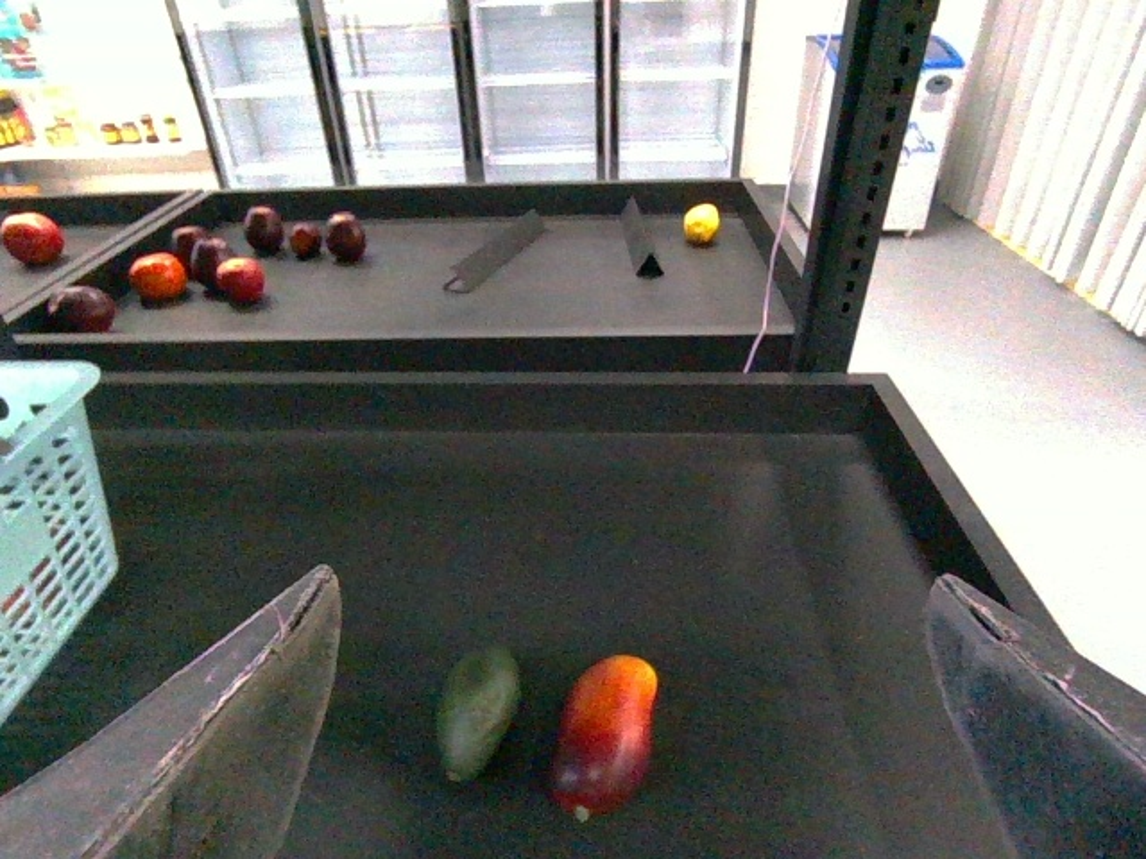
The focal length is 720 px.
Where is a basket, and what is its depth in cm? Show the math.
Location: (45, 518)
Edge pixels: (59, 362), (59, 652)
Size in pixels = 652 - 362 = 290 px
Real size: about 23.4 cm
Depth = focal length * real size / size in pixels = 720 * 23.4 / 290 = 58.1 cm
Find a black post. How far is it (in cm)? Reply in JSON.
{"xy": [860, 179], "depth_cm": 71.3}
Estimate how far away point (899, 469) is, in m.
0.74
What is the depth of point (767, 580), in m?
0.65
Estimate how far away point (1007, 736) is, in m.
0.08
